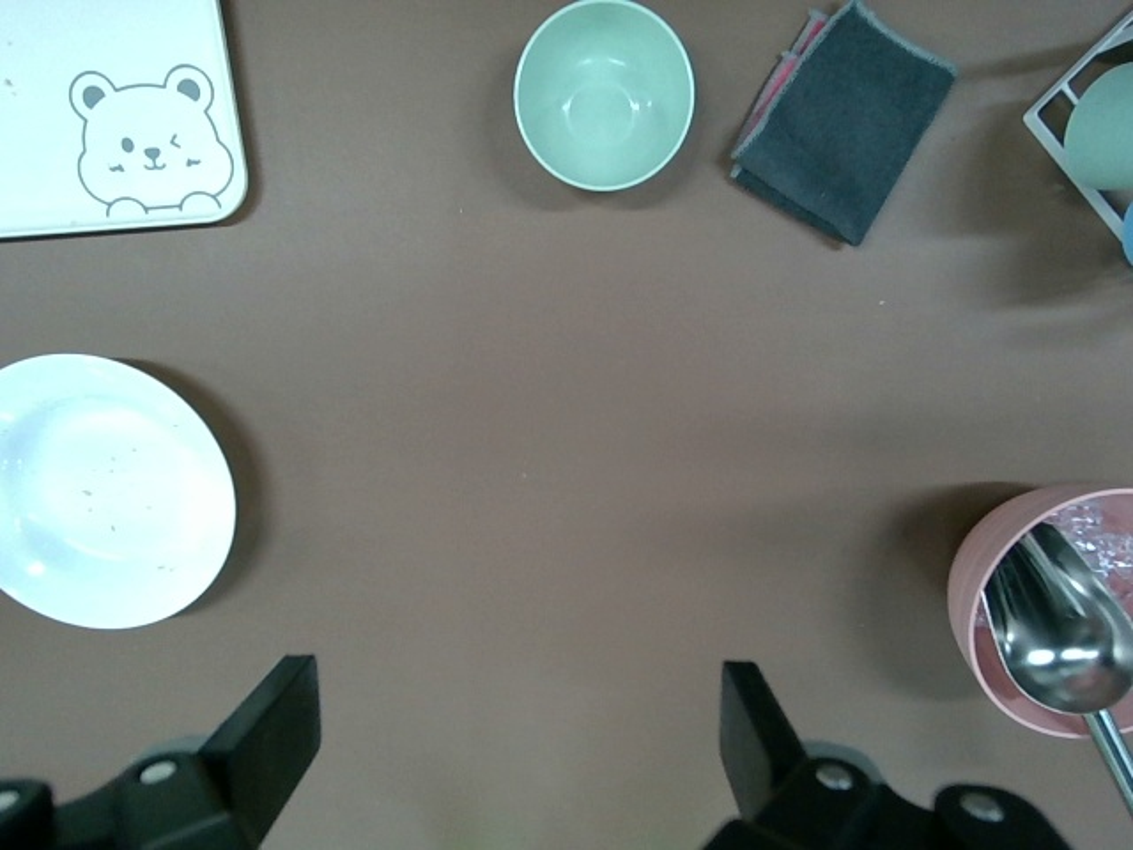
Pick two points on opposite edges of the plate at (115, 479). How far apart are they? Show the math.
Actual size: about 21.7 cm
Edges: (117, 363), (117, 627)
Size in the image = 627 - 363 = 264 px
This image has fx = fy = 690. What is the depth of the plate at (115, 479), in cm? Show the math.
Depth = focal length * actual size / size in the image = 690 * 21.7 / 264 = 56.7 cm
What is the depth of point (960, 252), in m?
0.529
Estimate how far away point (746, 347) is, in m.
0.544
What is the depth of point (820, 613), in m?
0.592
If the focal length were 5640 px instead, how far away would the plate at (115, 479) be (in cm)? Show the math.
Depth = focal length * actual size / size in the image = 5640 * 21.7 / 264 = 463.6 cm
